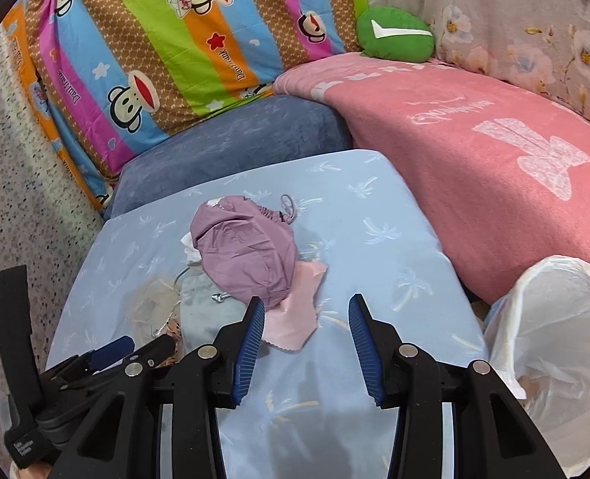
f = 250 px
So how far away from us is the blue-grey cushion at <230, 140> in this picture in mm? Estimated at 652 millimeters.
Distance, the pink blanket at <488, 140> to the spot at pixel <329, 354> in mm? My estimate is 397 millimeters.
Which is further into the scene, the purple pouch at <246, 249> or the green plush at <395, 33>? The more distant is the green plush.
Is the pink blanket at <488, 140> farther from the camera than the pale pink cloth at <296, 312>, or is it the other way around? The pink blanket is deeper.
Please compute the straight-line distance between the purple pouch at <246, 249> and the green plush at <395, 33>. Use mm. About 1134 millimeters, straight-line.
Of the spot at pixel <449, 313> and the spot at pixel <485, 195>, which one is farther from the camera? Farther: the spot at pixel <485, 195>
